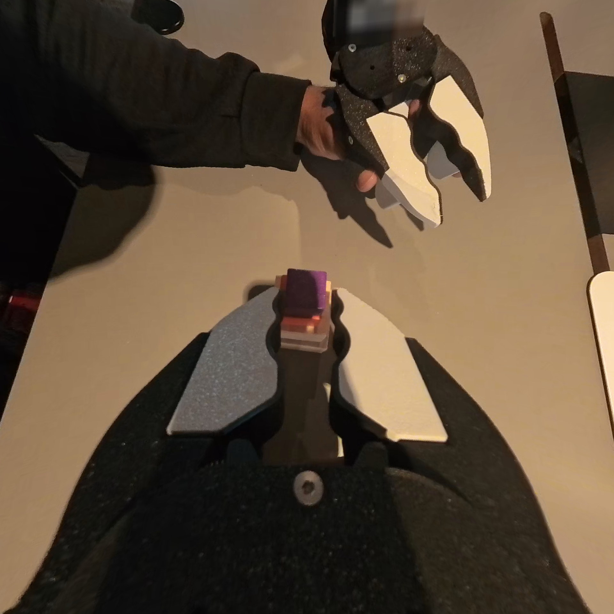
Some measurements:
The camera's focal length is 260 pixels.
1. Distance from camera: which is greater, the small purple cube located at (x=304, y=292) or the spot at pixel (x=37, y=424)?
the spot at pixel (x=37, y=424)
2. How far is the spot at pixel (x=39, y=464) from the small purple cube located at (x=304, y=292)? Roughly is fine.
11 inches
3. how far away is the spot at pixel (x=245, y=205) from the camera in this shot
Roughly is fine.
11 inches
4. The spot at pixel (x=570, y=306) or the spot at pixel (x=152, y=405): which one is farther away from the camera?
the spot at pixel (x=570, y=306)
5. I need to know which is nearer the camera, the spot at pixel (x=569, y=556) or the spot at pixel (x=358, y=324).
the spot at pixel (x=358, y=324)
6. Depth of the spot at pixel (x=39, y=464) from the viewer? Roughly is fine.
9 inches
